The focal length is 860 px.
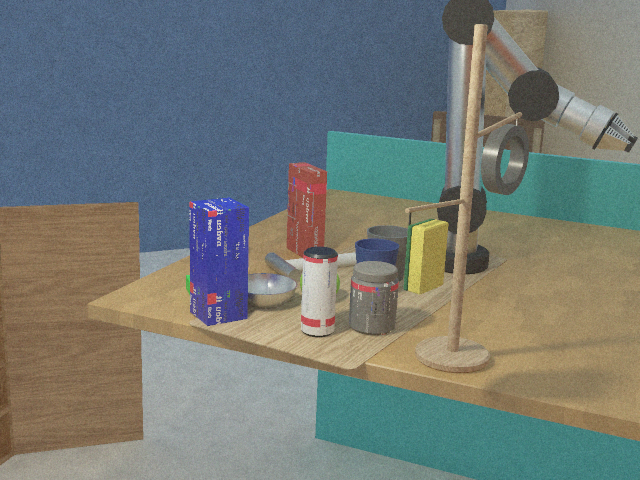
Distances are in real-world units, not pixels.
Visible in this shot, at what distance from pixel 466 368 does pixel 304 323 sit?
262mm

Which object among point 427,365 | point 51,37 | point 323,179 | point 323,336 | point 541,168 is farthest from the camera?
point 51,37

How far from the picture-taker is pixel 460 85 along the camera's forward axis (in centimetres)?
159.8

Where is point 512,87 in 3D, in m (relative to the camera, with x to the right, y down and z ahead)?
(0.360, -0.285, 1.612)

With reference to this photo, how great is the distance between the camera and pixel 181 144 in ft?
13.801

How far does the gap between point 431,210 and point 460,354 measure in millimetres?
930

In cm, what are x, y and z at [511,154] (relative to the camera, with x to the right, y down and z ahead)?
(30.0, -13.4, 135.2)

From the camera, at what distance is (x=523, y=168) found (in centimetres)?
134.5

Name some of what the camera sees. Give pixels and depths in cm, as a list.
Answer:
- box (219, 260): 134.7 cm

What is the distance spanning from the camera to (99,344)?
2398 mm

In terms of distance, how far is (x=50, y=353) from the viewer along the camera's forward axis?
7.748 feet

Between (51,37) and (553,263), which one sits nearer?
(553,263)

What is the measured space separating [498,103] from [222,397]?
6.261 ft

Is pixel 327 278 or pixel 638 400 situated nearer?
pixel 638 400

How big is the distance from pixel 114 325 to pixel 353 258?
0.977 meters

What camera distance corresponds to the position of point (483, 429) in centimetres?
234.0

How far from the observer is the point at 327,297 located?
1322 millimetres

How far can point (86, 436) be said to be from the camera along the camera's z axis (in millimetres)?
2462
